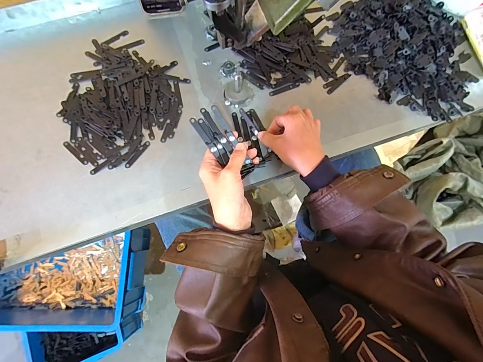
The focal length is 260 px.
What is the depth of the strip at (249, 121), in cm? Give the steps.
Edges: (239, 109), (258, 134)
Real span ≈ 5.0 cm
Apparent span = √((258 − 239)² + (134 − 109)²) = 31 px
Depth = focal length × real span / apparent span = 260 × 5.0 / 31 = 41.9 cm
